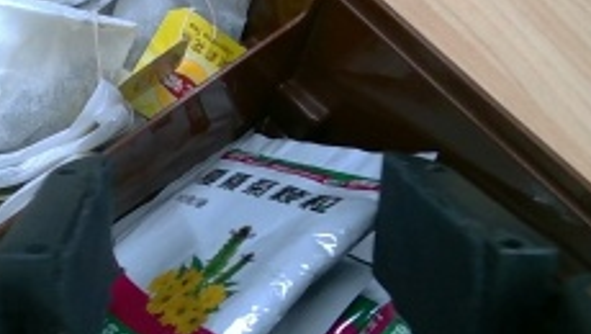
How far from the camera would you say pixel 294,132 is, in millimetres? 167
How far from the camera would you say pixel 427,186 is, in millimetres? 87
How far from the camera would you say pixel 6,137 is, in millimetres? 118
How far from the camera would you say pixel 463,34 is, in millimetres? 215
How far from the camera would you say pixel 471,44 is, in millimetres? 214
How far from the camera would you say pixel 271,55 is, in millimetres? 136
